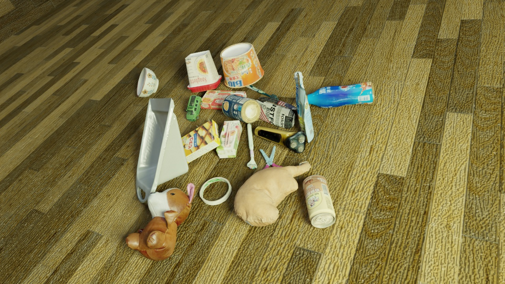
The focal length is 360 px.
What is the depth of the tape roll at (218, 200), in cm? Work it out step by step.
Edge pixels: (199, 191), (231, 191)
Actual size across the line of sight: about 8.6 cm
Size in the image = 231 - 199 = 32 px
Distance = focal length * actual size / size in the image = 360 * 8.6 / 32 = 96.8 cm
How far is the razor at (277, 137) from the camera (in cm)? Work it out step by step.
Edge pixels: (255, 134), (306, 140)
Actual size across the line of sight: about 14.9 cm
Size in the image = sqrt((306 - 255)^2 + (140 - 134)^2) = 51 px
Distance = focal length * actual size / size in the image = 360 * 14.9 / 51 = 105.2 cm
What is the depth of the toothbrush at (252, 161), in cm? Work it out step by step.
Edge pixels: (251, 124), (251, 169)
Actual size across the line of sight: about 13.2 cm
Size in the image = 169 - 124 = 45 px
Distance = focal length * actual size / size in the image = 360 * 13.2 / 45 = 105.6 cm
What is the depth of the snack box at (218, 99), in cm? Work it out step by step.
Edge pixels: (203, 95), (246, 96)
Actual size across the line of sight: about 14.8 cm
Size in the image = sqrt((246 - 203)^2 + (96 - 95)^2) = 43 px
Distance = focal length * actual size / size in the image = 360 * 14.8 / 43 = 123.9 cm
